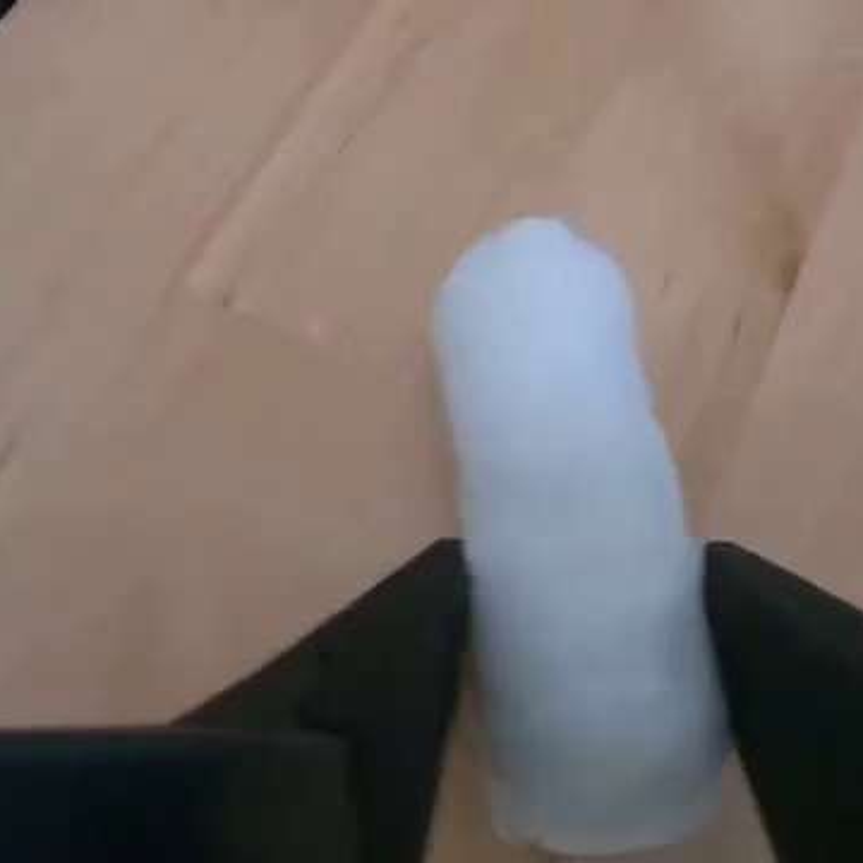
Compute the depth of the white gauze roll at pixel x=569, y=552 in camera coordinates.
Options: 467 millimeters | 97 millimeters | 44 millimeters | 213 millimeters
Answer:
97 millimeters
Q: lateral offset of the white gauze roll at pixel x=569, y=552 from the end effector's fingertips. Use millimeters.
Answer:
Left: 5 millimeters
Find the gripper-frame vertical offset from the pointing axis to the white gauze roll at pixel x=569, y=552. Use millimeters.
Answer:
Up: 8 millimeters
